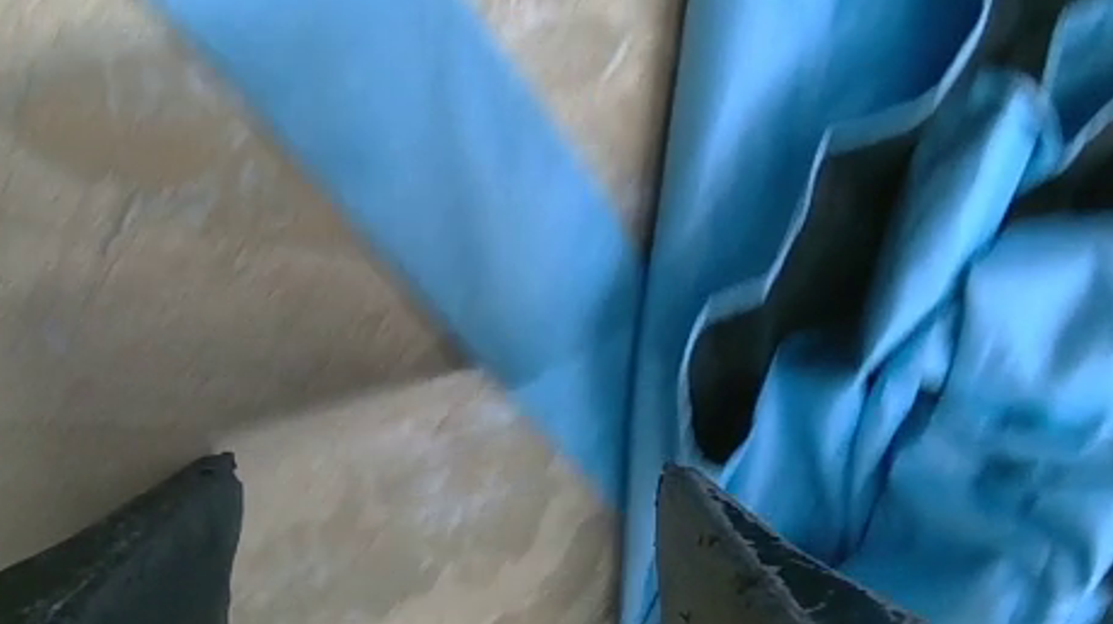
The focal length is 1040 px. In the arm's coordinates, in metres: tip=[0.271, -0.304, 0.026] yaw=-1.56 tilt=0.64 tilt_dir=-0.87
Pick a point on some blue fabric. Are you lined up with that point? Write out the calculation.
Blue fabric: at (944, 451)
Going straight down, the gripper lands at: (394, 421)
Offset right in the picture ≈ 0.075 m
Offset up in the picture ≈ -0.004 m
Picture right, in the arm's axes = (cos(yaw), sin(yaw)) = (cos(-1.56), sin(-1.56)) = (0.011, -1.000)
Picture up, in the arm's axes = (-sin(yaw), cos(yaw)) = (1.000, 0.011)
Move = offset right × picture right + offset up × picture up = 0.075 × (0.011, -1.000) + (-0.004) × (1.000, 0.011) = (-0.003, -0.075) m
New position = tip + move = (0.271, -0.304) + (-0.003, -0.075) = (0.268, -0.379) m
Distance to move = √((-0.003)² + (-0.075)²) = 0.075 m
Lined up (within 0.02 m)? 0.075 ≥ 0.02, so no
